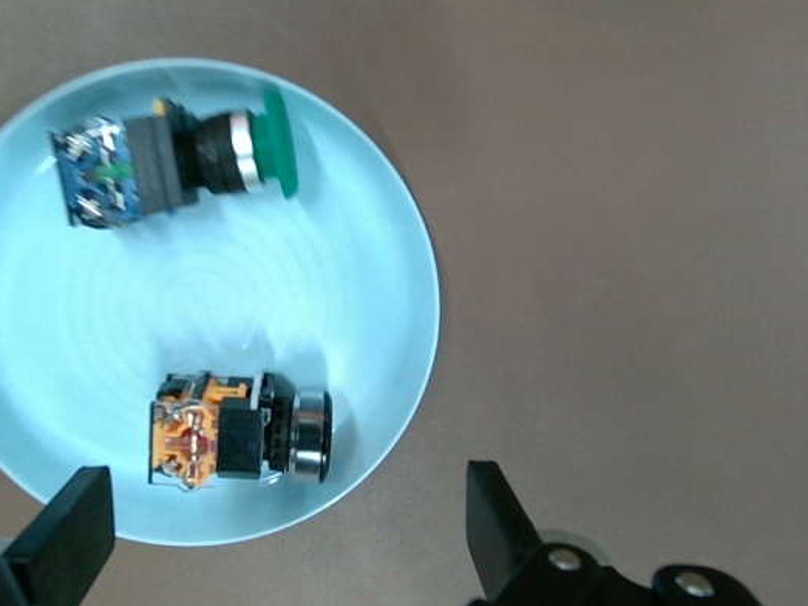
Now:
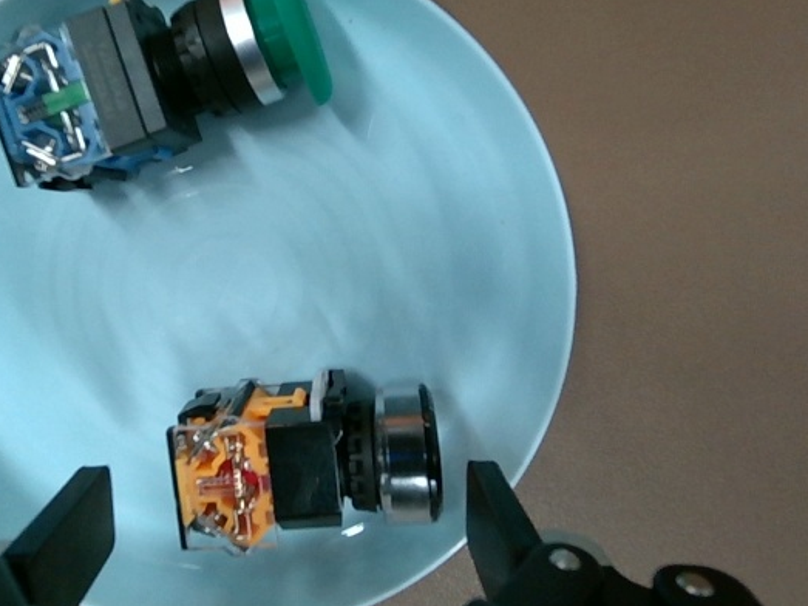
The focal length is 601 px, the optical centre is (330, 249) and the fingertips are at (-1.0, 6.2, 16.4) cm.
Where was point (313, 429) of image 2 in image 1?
[251, 415]
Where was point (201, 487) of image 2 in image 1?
[168, 444]
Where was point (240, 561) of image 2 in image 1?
[187, 496]
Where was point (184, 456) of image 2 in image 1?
[159, 422]
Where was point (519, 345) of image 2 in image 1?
[396, 372]
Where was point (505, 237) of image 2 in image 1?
[398, 298]
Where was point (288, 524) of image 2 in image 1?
[223, 474]
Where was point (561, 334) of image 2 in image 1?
[424, 368]
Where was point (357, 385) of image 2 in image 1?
[282, 386]
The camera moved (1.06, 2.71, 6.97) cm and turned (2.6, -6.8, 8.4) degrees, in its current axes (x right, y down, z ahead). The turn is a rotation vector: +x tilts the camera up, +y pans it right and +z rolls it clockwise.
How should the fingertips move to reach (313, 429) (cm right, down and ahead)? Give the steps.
Match in image 1: (251, 415)
Lens distortion: small
Without the rotation = (251, 415) rotated by (-2.6, 6.8, -8.4) degrees = (349, 448)
Disparity in x = 349 - 313 = 36 px
Pixels from centre = 349 - 330 = 19 px
Depth = (focal length × move right - pixels from centre × move ahead) / disparity = (601 × 1.06 - 19 × 6.97) / 36 = (637.06 - 132.43) / 36 = 504.63 / 36 = 14.0 cm
Right of the camera = (x - centre x) × depth / focal length = (313 - 330) × 14.0 / 601 = -0.4 cm
Down from the camera = (y - centre y) × depth / focal length = (429 - 249) × 14.0 / 601 = 4.2 cm
From the fingertips = (right, down, depth) - fingertips = (-0.4, 4.2, 14.0) - (-1.0, 6.2, 16.4) = (0.6, -2.0, -2.4) cm
Between the fingers? no
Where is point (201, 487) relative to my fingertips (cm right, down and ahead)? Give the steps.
Match in image 1: (168, 444)
Lens distortion: small
Without the rotation = (168, 444) rotated by (-2.6, 6.8, -8.4) degrees = (272, 486)
Disparity in x = 272 - 201 = 71 px
Pixels from centre = 272 - 330 = -58 px
Depth = (focal length × move right - pixels from centre × move ahead) / disparity = (601 × 1.06 - (-58) × 6.97) / 71 = (637.06 - (-404.26)) / 71 = 1041.32 / 71 = 14.7 cm
Right of the camera = (x - centre x) × depth / focal length = (201 - 330) × 14.7 / 601 = -3.2 cm
Down from the camera = (y - centre y) × depth / focal length = (487 - 249) × 14.7 / 601 = 5.8 cm
From the fingertips = (right, down, depth) - fingertips = (-3.2, 5.8, 14.7) - (-1.0, 6.2, 16.4) = (-2.2, -0.4, -1.7) cm
Between the fingers? maybe
